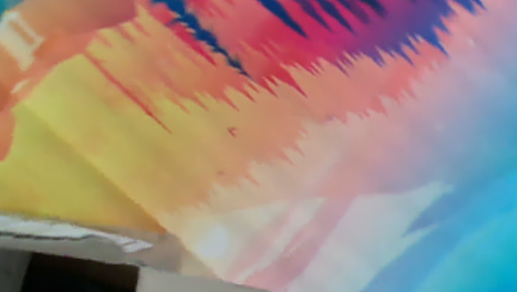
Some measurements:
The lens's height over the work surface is 434mm.
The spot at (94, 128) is 0mm above the work surface.
